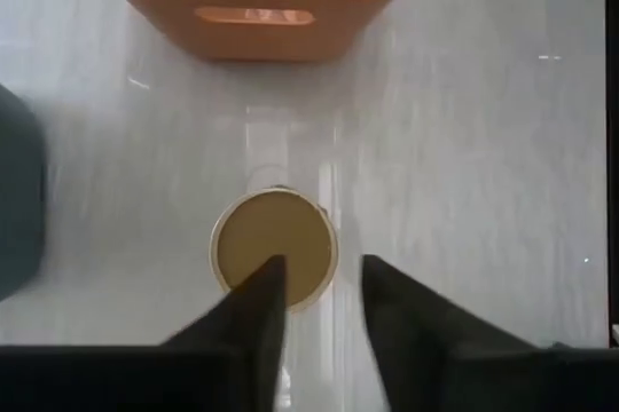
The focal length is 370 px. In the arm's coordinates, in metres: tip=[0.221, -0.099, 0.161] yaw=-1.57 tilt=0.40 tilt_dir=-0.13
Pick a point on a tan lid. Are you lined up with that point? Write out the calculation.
Tan lid: at (274, 223)
Where the gripper would land: (310, 258)
Gap right in the image ~ -0.016 m
Gap up in the image ~ 0.015 m
Image right, in the arm's axes = (cos(yaw), sin(yaw)) = (cos(-1.57), sin(-1.57)) = (0.001, -1.000)
Image up, in the arm's axes = (-sin(yaw), cos(yaw)) = (1.000, 0.001)
Move = gap right * image right + gap up * image up = -0.016 * (0.001, -1.000) + 0.015 * (1.000, 0.001) = (0.015, 0.016) m
New position = tip + move = (0.221, -0.099) + (0.015, 0.016) = (0.236, -0.083) m
Distance to move = sqrt(0.015**2 + 0.016**2) = 0.022 m
Lined up (within 0.02 m)? 0.022 >= 0.02, so no
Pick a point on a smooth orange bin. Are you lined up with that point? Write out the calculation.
Smooth orange bin: at (282, 30)
Where the gripper would land: (310, 258)
Gap right in the image ~ -0.012 m
Gap up in the image ~ 0.126 m
Image right, in the arm's axes = (cos(yaw), sin(yaw)) = (cos(-1.57), sin(-1.57)) = (0.001, -1.000)
Image up, in the arm's axes = (-sin(yaw), cos(yaw)) = (1.000, 0.001)
Move = gap right * image right + gap up * image up = -0.012 * (0.001, -1.000) + 0.126 * (1.000, 0.001) = (0.126, 0.012) m
New position = tip + move = (0.221, -0.099) + (0.126, 0.012) = (0.347, -0.087) m
Distance to move = sqrt(0.126**2 + 0.012**2) = 0.127 m
Lined up (within 0.02 m)? 0.127 >= 0.02, so no
